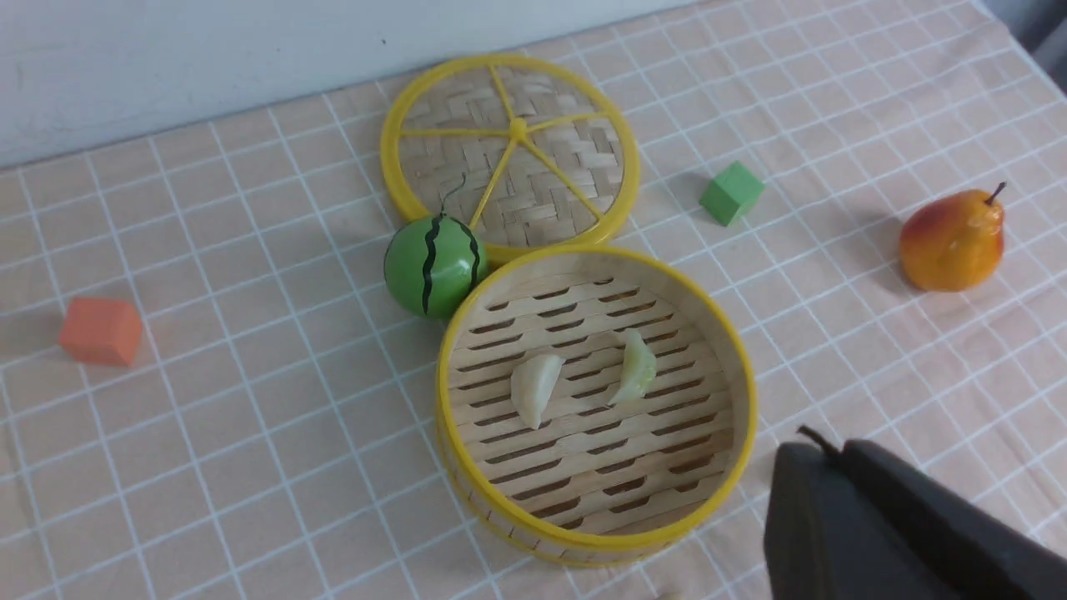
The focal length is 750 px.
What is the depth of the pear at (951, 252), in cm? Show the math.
Physical size ≈ 8.0 cm
Endpoints: (951, 194), (951, 292)
Size in pixels = 292 - 194 = 98 px
Distance = focal length × physical size / size in pixels = 750 × 8.0 / 98 = 61.2 cm
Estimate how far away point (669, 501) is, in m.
0.497
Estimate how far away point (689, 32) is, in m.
0.762
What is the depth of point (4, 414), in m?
0.507
